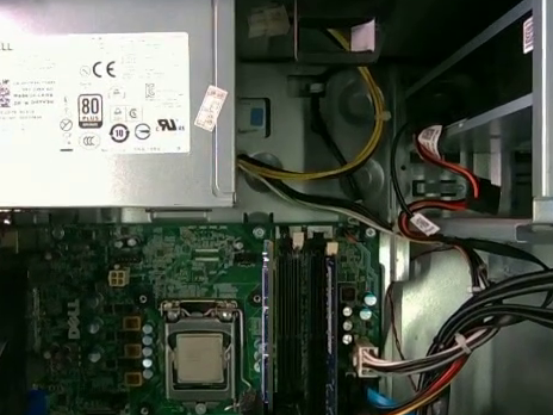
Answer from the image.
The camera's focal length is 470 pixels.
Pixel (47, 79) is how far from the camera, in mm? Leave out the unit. 163
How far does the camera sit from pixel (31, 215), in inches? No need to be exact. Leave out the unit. 12
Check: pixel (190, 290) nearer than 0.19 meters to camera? No.
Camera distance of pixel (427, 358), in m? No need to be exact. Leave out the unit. 0.26
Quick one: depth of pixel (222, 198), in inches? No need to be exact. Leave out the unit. 7
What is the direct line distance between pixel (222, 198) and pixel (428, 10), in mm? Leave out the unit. 123
